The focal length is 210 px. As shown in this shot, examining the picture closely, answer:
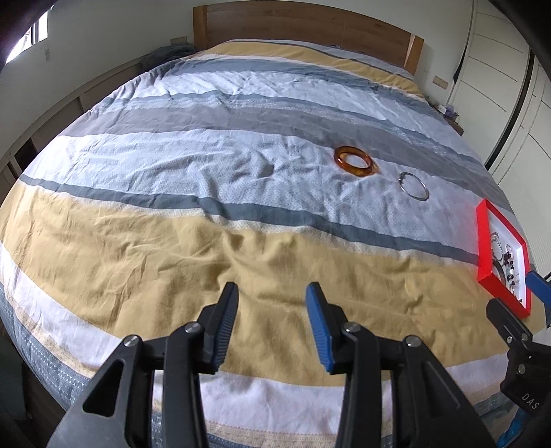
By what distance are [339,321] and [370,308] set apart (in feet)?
0.439

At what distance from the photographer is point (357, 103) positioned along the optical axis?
0.561 meters

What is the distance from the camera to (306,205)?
27.1 centimetres

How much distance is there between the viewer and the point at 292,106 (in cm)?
47.4

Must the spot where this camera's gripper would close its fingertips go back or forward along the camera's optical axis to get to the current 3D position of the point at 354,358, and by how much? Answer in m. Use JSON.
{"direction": "back", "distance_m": 0.069}

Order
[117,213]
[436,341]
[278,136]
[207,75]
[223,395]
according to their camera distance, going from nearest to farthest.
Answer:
[223,395]
[436,341]
[117,213]
[278,136]
[207,75]

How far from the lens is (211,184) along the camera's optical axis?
0.921 ft

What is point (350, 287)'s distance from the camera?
0.689ft

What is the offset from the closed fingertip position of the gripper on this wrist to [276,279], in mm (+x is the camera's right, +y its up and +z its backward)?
(4, -12, -75)

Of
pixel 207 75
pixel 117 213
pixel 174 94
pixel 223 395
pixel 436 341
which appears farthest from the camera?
pixel 207 75

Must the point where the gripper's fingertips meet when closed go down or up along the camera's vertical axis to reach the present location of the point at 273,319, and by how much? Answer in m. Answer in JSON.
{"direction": "down", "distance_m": 0.047}

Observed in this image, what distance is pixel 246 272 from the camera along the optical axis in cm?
21.1

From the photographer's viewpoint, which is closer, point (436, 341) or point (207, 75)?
point (436, 341)

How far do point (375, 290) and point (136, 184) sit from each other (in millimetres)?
364

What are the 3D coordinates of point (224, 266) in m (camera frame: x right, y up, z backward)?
(-0.050, -0.036, -0.214)

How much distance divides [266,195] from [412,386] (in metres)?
0.257

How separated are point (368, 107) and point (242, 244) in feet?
2.076

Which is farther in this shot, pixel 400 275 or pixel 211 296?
pixel 400 275

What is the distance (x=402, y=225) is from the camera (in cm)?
27.1

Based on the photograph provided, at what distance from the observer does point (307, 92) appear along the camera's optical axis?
57.4 cm

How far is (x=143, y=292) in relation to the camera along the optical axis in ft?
0.615

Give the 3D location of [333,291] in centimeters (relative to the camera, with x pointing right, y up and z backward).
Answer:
(6.2, -6.1, -20.4)

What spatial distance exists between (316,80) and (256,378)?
939 millimetres

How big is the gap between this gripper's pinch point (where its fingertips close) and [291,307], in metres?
0.076

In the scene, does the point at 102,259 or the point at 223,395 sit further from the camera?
the point at 102,259

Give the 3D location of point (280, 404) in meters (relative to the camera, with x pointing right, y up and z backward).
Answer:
(0.007, -0.150, -0.139)

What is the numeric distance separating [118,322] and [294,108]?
55.4 centimetres
